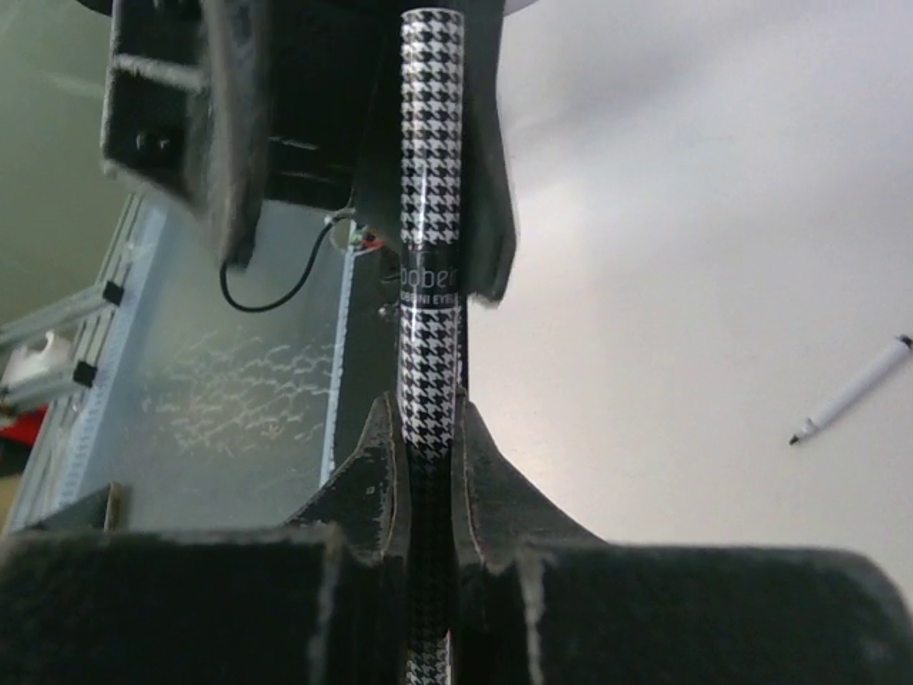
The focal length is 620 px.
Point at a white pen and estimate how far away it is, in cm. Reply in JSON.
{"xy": [869, 377], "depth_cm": 34.6}
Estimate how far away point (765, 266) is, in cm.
41.1
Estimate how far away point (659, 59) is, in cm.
55.1
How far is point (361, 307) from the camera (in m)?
0.574
